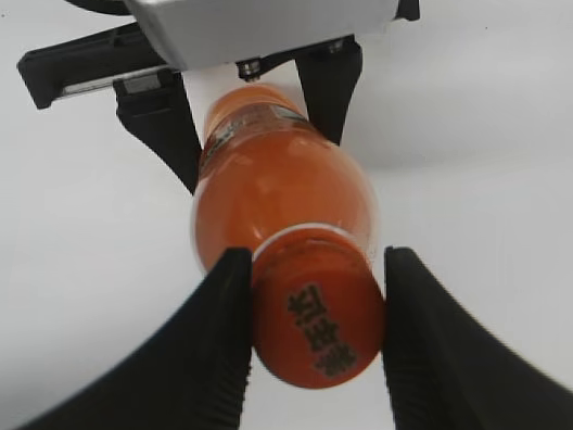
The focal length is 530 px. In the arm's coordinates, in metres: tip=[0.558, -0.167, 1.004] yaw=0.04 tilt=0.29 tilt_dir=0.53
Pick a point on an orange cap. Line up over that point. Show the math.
Orange cap: at (317, 315)
Going straight down, the gripper lands at: (319, 293)
Error right in the picture: about -0.005 m
Error up in the picture: about 0.003 m
Picture right, in the arm's axes = (cos(yaw), sin(yaw)) = (cos(0.04), sin(0.04)) = (0.999, 0.040)
Picture up, in the arm's axes = (-sin(yaw), cos(yaw)) = (-0.040, 0.999)
Move = error right * picture right + error up * picture up = -0.005 * (0.999, 0.040) + 0.003 * (-0.040, 0.999) = (-0.005, 0.003) m
New position = tip + move = (0.558, -0.167) + (-0.005, 0.003) = (0.553, -0.164) m
Distance to move = sqrt((-0.005)^2 + 0.003^2) = 0.006 m
Lined up already (within 0.02 m)? 0.006 < 0.02, so yes
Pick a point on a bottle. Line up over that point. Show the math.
Bottle: at (279, 179)
Going straight down, the gripper lands at: (319, 293)
Error right in the picture: about -0.003 m
Error up in the picture: about 0.019 m
Picture right, in the arm's axes = (cos(yaw), sin(yaw)) = (cos(0.04), sin(0.04)) = (0.999, 0.040)
Picture up, in the arm's axes = (-sin(yaw), cos(yaw)) = (-0.040, 0.999)
Move = error right * picture right + error up * picture up = -0.003 * (0.999, 0.040) + 0.019 * (-0.040, 0.999) = (-0.004, 0.019) m
New position = tip + move = (0.558, -0.167) + (-0.004, 0.019) = (0.554, -0.148) m
Distance to move = sqrt((-0.004)^2 + 0.019^2) = 0.019 m
Lined up already (within 0.02 m)? 0.019 < 0.02, so yes
